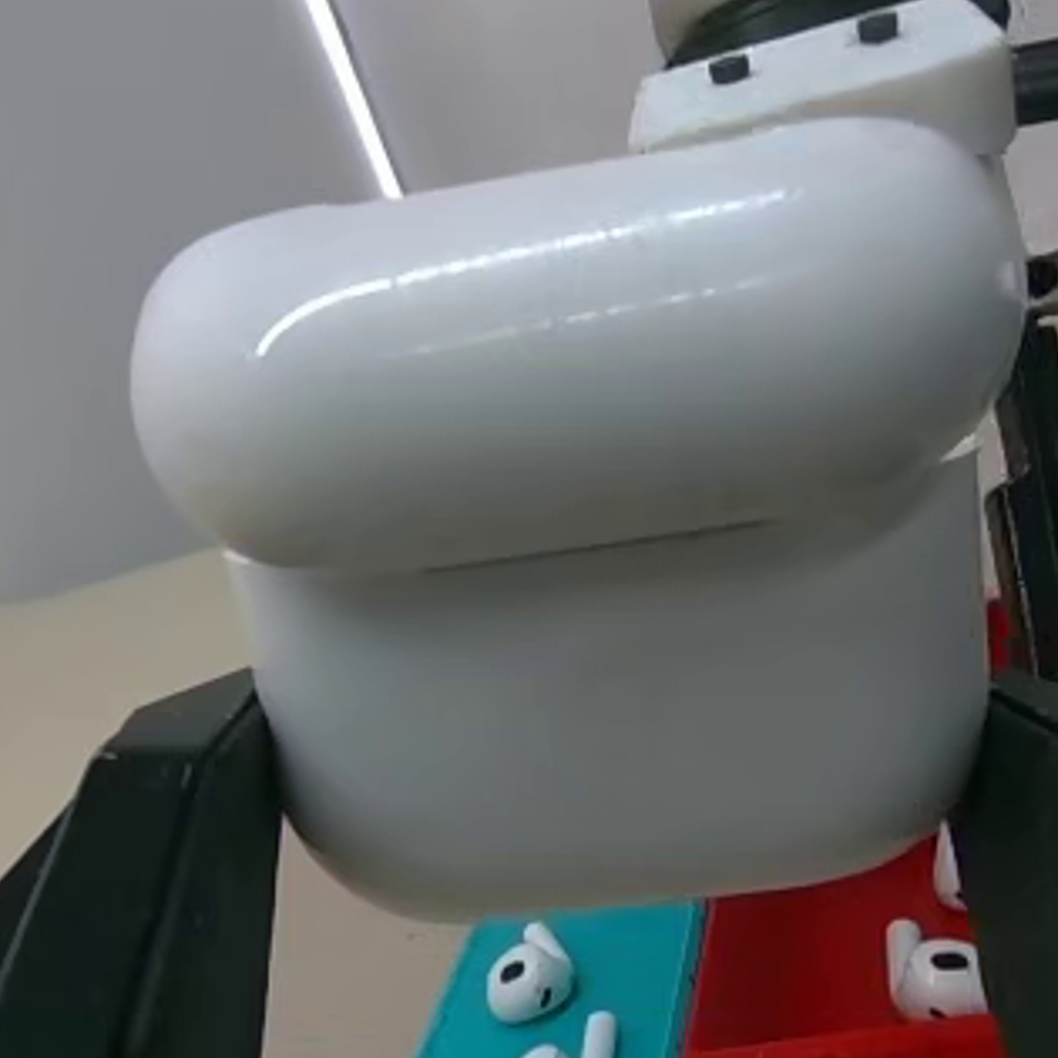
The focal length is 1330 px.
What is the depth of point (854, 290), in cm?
6.9
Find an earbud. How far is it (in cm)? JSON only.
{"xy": [532, 982], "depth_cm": 25.8}
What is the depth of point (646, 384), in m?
0.07
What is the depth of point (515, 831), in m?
0.09
